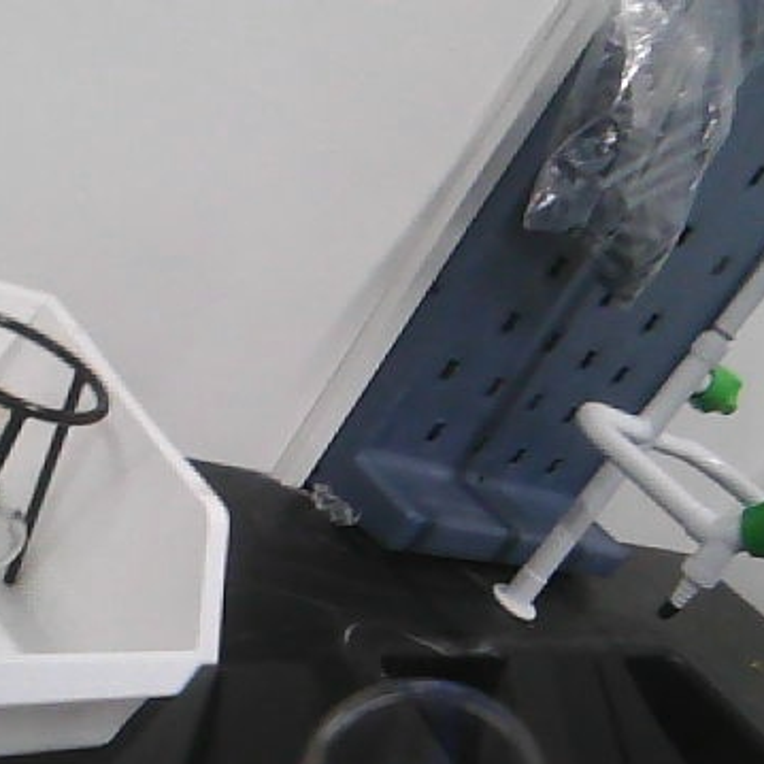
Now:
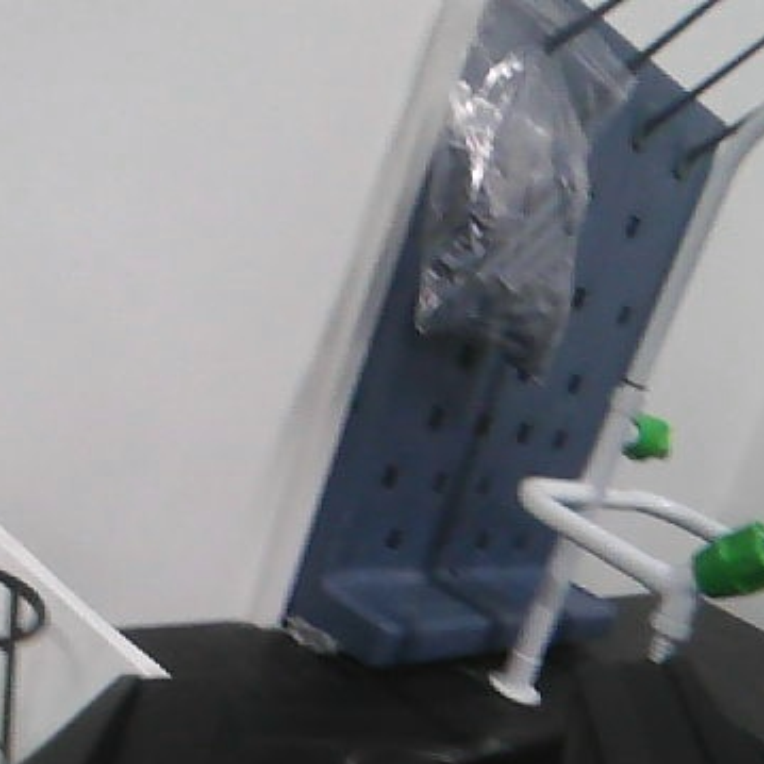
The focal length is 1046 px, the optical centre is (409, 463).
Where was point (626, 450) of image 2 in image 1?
[694, 397]
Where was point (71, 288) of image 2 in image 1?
[189, 86]
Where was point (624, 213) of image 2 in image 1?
[754, 159]
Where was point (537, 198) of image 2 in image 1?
[678, 119]
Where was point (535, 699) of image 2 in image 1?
[532, 616]
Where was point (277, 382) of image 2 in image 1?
[365, 241]
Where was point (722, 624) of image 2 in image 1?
[721, 593]
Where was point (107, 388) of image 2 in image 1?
[199, 201]
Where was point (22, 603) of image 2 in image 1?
[84, 387]
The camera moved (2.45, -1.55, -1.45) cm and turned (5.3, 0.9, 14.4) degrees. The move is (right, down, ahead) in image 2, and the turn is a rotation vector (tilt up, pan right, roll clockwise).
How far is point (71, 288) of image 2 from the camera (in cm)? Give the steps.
In image 1: (189, 86)
Lens distortion: small
With the camera's turn undone = (189, 86) rotated by (-5.3, -0.9, -14.4) degrees = (105, 256)
Disparity in x = 105 - 71 = 34 px
Pixels from centre = 105 - 409 = -304 px
Depth = (focal length * move right - pixels from centre * move ahead) / disparity = (1046 * 2.45 - (-304) * (-1.45)) / 34 = (2562.7 - 440.8) / 34 = 2121.9 / 34 = 62.4 cm
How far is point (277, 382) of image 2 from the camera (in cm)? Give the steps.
In image 1: (365, 241)
Lens distortion: small
With the camera's turn undone = (365, 241) rotated by (-5.3, -0.9, -14.4) degrees = (308, 359)
Disparity in x = 308 - 277 = 31 px
Pixels from centre = 308 - 409 = -101 px
Depth = (focal length * move right - pixels from centre * move ahead) / disparity = (1046 * 2.45 - (-101) * (-1.45)) / 31 = (2562.7 - 146.45) / 31 = 2416.25 / 31 = 77.9 cm
